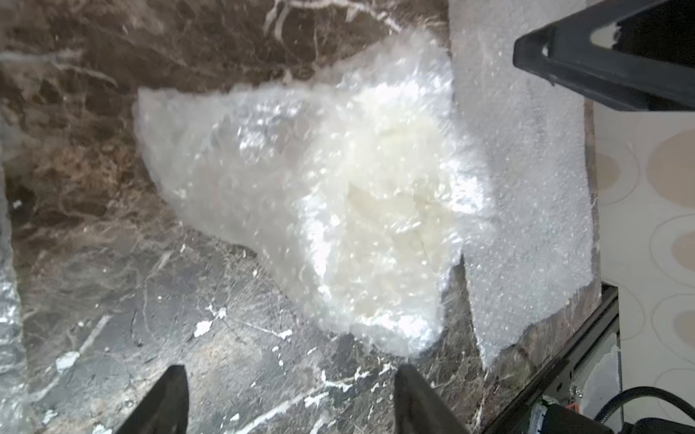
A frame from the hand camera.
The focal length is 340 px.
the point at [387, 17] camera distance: 263 mm
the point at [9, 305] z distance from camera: 122 mm
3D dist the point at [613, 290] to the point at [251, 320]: 664 mm
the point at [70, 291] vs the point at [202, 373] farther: the point at [202, 373]
